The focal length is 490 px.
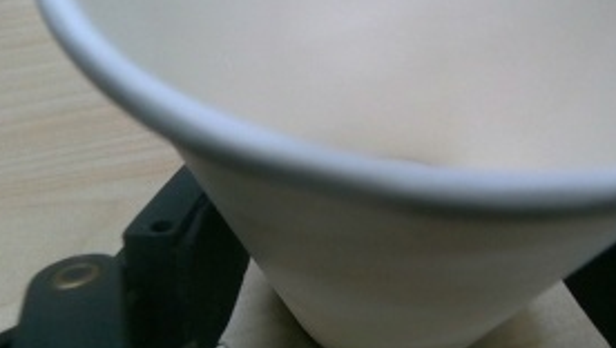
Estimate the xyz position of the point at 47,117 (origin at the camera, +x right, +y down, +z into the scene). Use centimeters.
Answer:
(-8.3, -1.9, 16.2)

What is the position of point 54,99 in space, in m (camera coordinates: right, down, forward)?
(-0.084, -0.025, 0.167)

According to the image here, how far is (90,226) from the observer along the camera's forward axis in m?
0.14

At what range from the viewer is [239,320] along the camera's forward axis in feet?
0.41

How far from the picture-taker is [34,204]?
0.14 metres

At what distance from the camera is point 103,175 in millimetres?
147

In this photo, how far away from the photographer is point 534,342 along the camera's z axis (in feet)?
0.37

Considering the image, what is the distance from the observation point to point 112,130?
158mm

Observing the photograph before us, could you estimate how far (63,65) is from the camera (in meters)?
0.17

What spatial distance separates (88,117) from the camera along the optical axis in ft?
0.53

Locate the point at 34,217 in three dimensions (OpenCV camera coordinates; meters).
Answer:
(-0.074, 0.012, 0.140)

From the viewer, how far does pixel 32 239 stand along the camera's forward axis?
0.446 feet

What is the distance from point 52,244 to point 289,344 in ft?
0.23
